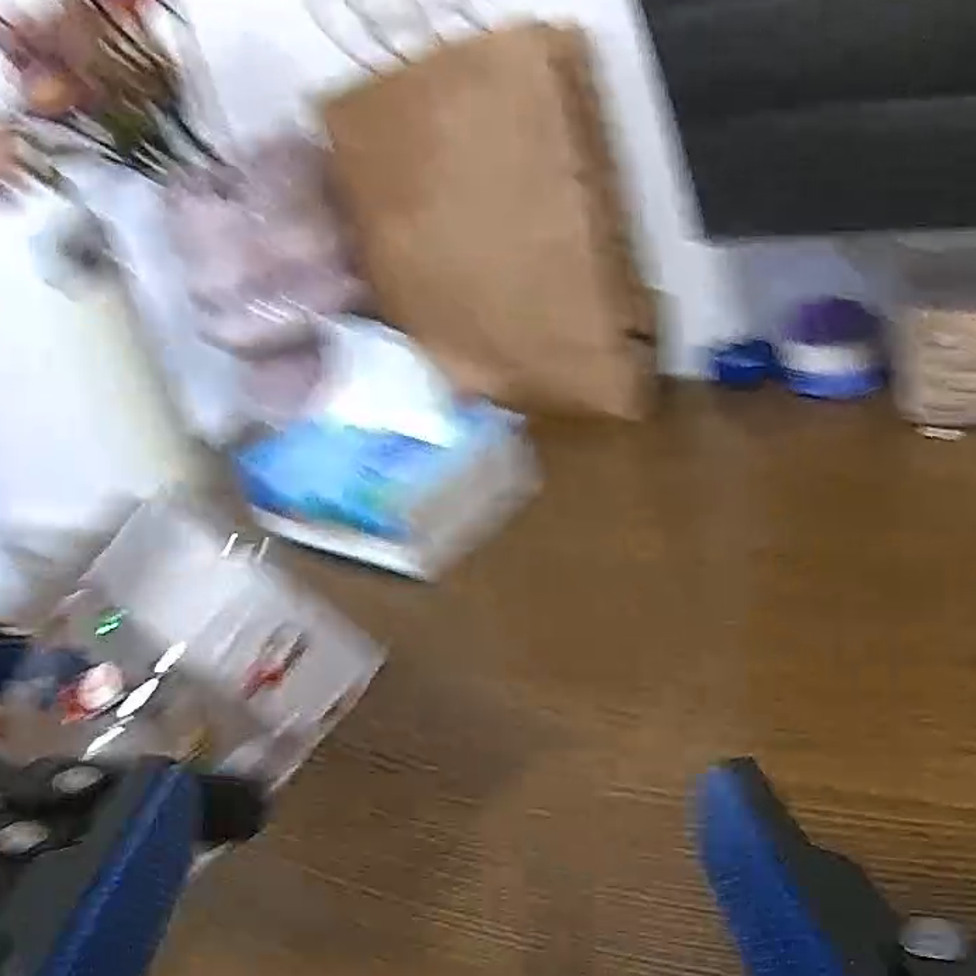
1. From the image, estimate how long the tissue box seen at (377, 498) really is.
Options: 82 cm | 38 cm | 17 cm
17 cm
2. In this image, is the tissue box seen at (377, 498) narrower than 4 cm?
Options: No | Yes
No
